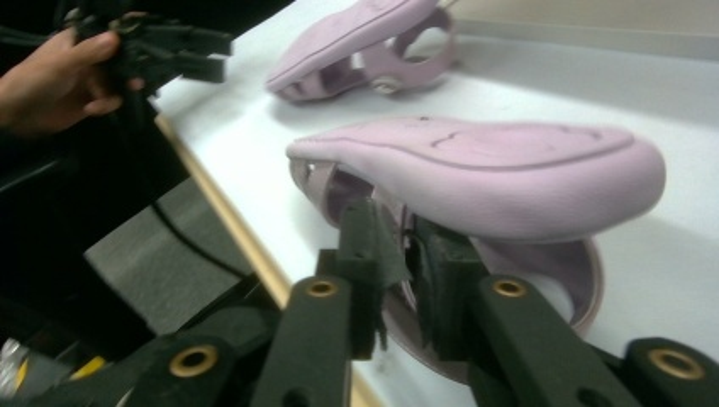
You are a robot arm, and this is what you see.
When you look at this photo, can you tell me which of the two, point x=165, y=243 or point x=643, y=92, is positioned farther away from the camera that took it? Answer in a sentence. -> Of point x=165, y=243 and point x=643, y=92, the one sitting further away is point x=165, y=243.
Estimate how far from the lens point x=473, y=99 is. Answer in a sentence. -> From the lens, point x=473, y=99 is about 0.236 meters away.
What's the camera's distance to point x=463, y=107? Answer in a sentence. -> Point x=463, y=107 is at a depth of 0.235 meters.
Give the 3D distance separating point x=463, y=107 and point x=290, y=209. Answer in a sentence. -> Taking depth into account, point x=463, y=107 and point x=290, y=209 are 0.127 meters apart.
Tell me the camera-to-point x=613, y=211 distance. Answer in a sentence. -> The z-distance from the camera to point x=613, y=211 is 0.074 meters.
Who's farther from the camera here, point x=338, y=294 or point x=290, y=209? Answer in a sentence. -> Measured from the camera, the farther of point x=338, y=294 and point x=290, y=209 is point x=290, y=209.
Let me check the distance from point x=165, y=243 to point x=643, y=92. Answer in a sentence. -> As the crow flies, point x=165, y=243 to point x=643, y=92 is 1.578 meters.
